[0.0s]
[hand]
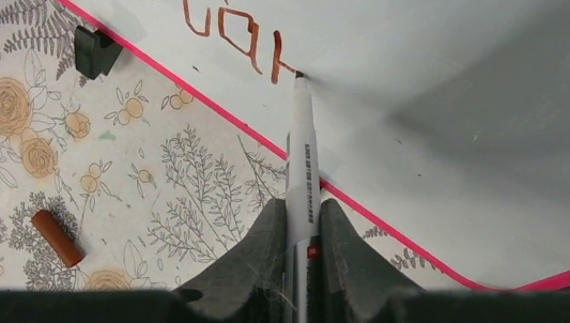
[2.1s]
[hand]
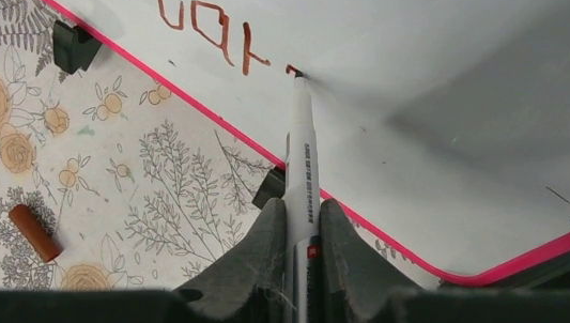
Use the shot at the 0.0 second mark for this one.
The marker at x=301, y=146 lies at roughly 14.6 cm from the camera.
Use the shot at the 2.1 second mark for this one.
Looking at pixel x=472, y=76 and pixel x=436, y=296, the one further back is pixel x=472, y=76.
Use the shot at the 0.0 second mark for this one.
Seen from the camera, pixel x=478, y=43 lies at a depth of 12.3 cm.
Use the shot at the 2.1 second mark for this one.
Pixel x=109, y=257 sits 30.9 cm from the camera.
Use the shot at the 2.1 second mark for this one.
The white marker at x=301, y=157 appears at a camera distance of 14.3 cm.
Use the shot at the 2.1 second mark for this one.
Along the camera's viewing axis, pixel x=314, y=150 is 14.7 cm out.
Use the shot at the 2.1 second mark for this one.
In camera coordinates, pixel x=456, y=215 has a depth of 18.9 cm.
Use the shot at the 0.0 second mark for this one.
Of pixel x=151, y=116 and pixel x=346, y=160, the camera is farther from pixel x=151, y=116.
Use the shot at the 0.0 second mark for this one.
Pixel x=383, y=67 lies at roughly 15.2 cm from the camera.
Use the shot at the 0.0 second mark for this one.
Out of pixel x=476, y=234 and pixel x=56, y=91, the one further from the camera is pixel x=56, y=91.
